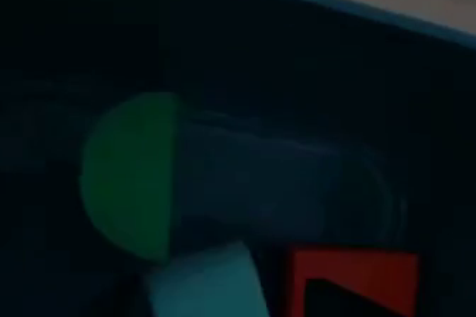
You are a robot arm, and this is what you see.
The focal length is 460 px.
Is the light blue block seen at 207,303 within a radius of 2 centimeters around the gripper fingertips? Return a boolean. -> True
